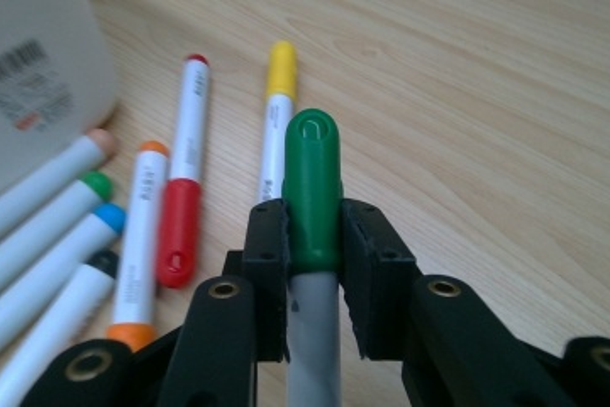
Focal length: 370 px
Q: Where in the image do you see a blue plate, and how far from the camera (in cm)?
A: I don't see any blue plate in this image.
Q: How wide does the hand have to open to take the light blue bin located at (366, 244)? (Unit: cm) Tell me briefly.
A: I don't see any light blue bin in this image.
